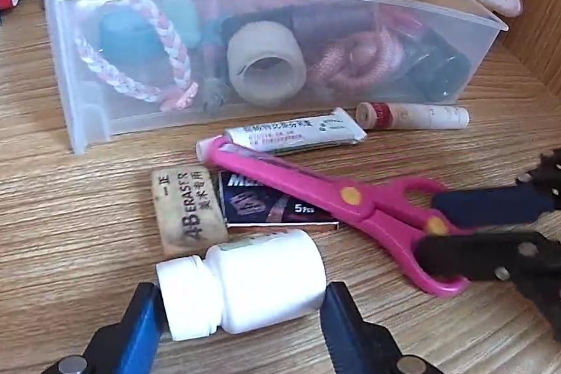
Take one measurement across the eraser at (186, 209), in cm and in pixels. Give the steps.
Real size ≈ 2.5 cm
Edge pixels: (156, 215), (221, 203)
Apparent size = √((221 − 156)² + (215 − 203)²) = 66 px
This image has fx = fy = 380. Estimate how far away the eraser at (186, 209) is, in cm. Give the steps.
Distance = focal length × real size / apparent size = 380 × 2.5 / 66 = 14.4 cm
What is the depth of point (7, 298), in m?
0.12
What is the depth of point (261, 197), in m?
0.15
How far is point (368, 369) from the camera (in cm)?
7.6
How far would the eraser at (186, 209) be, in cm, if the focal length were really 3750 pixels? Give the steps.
Distance = focal length × real size / apparent size = 3750 × 2.5 / 66 = 142.0 cm
